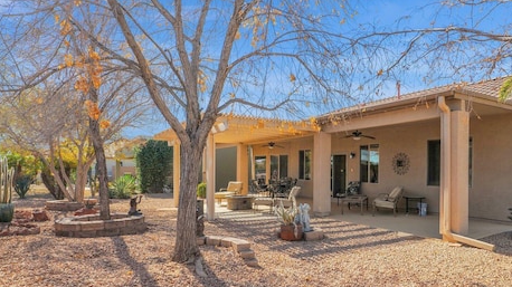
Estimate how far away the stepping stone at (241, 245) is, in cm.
639.8
